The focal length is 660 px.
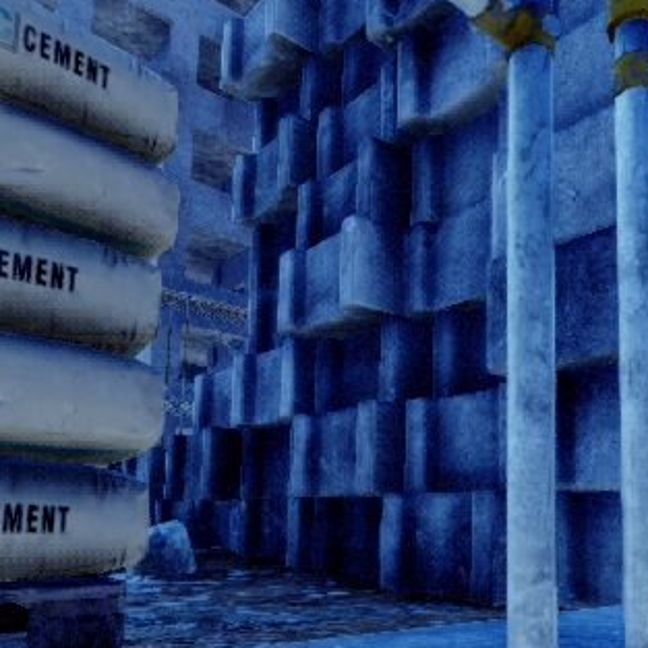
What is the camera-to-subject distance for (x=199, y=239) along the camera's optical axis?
30.2m

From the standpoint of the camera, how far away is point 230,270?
31658 millimetres

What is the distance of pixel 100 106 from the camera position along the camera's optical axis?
4.46 ft

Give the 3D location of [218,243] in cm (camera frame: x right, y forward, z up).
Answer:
(-438, 3047, 317)

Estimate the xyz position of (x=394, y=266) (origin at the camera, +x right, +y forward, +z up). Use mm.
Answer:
(312, 2895, 224)

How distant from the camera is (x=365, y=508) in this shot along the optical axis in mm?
2812

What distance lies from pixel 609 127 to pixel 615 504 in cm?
115

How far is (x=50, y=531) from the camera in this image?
109cm

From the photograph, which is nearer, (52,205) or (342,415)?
(52,205)

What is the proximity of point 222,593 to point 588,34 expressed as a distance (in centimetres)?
220

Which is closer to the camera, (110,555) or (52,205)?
(110,555)

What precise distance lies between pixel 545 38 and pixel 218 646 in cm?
118

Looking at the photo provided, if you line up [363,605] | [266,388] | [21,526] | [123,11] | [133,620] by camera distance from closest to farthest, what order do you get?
[21,526] < [133,620] < [363,605] < [266,388] < [123,11]

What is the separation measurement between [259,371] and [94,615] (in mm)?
2458

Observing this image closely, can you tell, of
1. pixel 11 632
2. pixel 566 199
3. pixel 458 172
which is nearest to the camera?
pixel 11 632

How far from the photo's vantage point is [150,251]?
1.40m

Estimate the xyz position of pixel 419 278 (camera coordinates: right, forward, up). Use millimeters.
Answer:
(404, 2784, 168)

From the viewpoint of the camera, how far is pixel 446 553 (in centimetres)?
228

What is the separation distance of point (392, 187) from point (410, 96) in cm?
35

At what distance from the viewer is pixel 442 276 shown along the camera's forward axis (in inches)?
109

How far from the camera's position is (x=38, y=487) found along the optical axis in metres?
1.11

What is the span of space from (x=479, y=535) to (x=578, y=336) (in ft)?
2.39

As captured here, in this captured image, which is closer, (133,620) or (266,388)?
(133,620)
